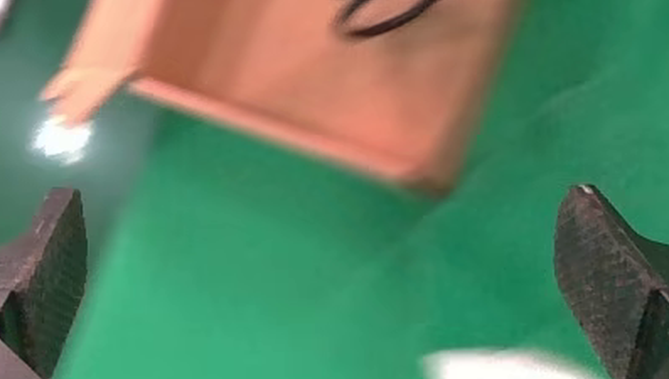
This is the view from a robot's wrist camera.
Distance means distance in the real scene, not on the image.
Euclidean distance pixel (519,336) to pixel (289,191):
0.140 metres
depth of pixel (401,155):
0.379 metres
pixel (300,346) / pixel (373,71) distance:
0.150 metres
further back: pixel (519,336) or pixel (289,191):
pixel (289,191)
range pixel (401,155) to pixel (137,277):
0.175 metres
